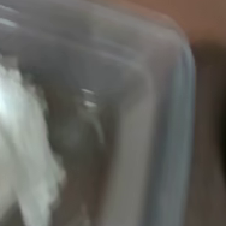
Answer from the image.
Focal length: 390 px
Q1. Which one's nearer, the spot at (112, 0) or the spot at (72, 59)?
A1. The spot at (72, 59).

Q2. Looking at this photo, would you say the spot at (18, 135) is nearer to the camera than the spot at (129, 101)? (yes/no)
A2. Yes.

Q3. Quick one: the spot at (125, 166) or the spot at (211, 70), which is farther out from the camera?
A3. The spot at (211, 70).

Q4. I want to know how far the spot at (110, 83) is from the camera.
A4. 10.8in.

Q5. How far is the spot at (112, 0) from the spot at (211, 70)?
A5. 4.0in.

